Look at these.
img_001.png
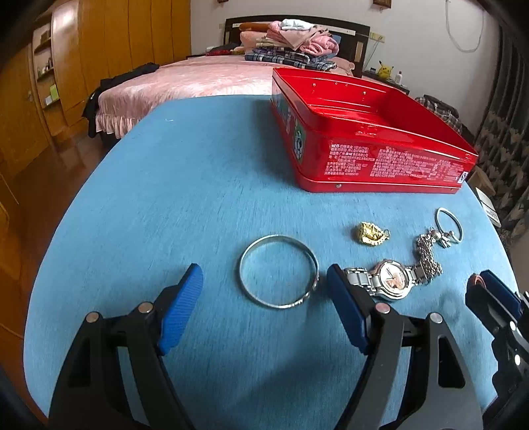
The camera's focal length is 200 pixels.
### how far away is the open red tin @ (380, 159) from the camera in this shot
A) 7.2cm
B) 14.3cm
B

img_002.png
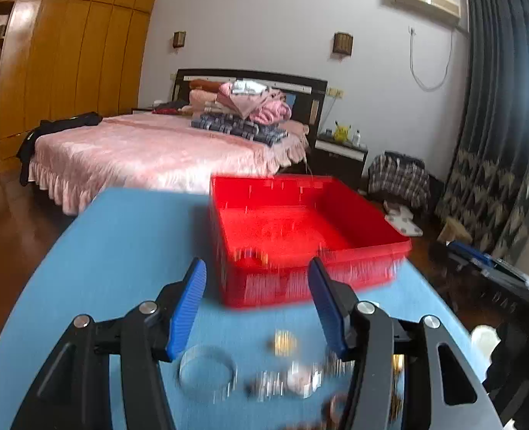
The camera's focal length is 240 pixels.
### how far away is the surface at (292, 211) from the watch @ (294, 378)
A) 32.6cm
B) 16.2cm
A

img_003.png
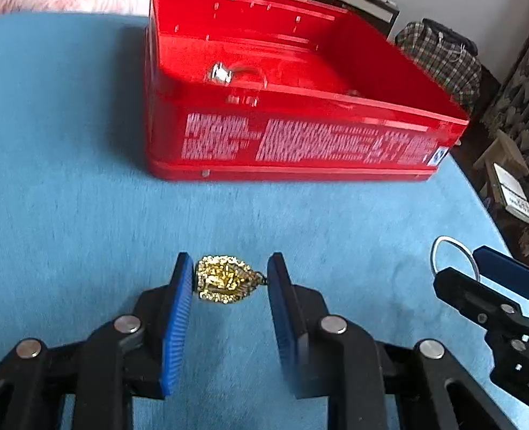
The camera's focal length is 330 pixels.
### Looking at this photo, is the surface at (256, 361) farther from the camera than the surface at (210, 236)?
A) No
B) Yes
A

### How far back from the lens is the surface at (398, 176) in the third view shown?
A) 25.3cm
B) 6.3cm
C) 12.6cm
A

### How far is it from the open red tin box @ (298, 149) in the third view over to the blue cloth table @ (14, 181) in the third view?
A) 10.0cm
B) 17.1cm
B

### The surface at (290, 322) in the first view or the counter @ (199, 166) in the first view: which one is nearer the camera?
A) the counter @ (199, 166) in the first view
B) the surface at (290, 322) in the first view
B

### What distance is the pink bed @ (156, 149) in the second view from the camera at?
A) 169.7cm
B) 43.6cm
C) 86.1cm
C

